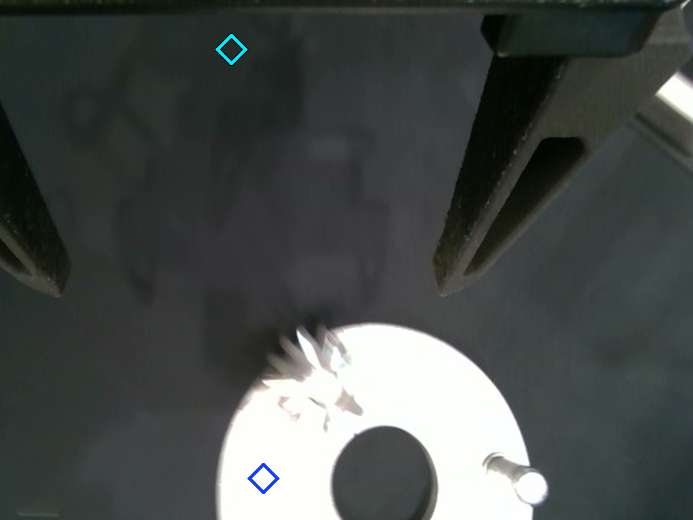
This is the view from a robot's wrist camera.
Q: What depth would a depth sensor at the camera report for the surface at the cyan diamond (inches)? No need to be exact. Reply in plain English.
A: The camera is 9 inches from the surface at the cyan diamond.
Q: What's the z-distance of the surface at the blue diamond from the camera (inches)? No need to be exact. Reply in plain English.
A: Roughly 8 inches from the viewpoint.
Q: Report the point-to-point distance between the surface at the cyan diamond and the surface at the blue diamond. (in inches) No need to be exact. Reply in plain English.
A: Approximately 8 inches.
